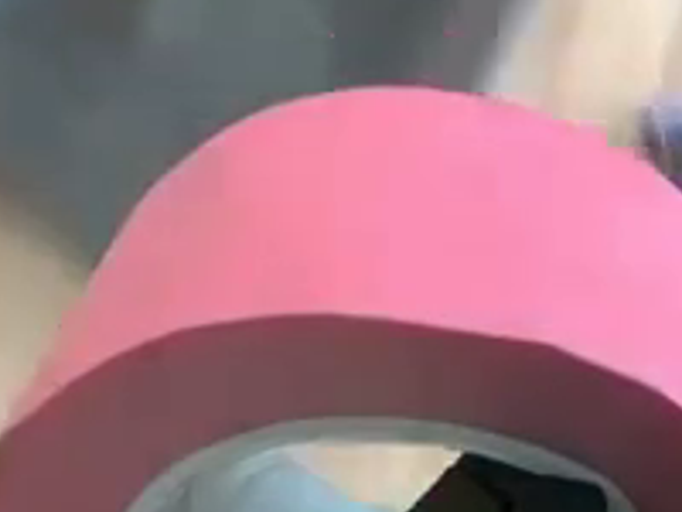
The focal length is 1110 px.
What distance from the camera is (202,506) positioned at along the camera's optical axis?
9.2 cm

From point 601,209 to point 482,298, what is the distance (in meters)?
0.013

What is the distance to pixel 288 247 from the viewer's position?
0.226 ft

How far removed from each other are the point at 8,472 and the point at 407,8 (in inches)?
12.47

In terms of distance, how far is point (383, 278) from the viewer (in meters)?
0.064

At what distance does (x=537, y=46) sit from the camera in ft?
1.341

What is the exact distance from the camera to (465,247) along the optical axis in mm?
65

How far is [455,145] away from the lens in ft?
0.238

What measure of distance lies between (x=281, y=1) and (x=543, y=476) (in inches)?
11.54

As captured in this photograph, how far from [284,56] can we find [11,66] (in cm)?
8.1

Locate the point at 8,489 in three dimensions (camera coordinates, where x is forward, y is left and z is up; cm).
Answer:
(7.9, 2.1, -1.5)

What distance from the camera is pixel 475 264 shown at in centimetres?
6.4

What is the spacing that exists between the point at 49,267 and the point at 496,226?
0.236 meters

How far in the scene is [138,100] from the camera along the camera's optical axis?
1.032ft

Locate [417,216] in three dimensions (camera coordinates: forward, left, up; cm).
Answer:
(6.7, -0.5, 0.2)

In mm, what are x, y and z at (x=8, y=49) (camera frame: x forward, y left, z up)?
(299, 83, 53)

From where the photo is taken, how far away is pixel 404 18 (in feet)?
1.225
